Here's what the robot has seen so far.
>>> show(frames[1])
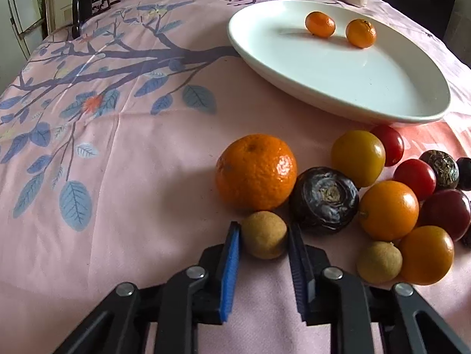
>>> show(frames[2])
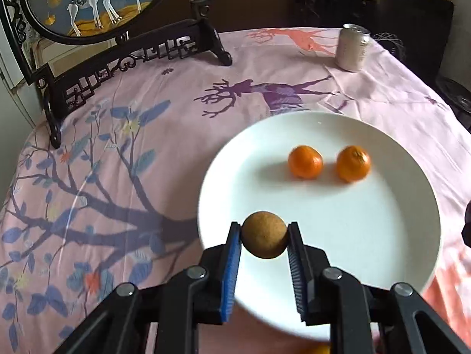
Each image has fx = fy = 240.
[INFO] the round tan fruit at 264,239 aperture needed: 2cm
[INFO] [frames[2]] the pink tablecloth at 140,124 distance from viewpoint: 32cm
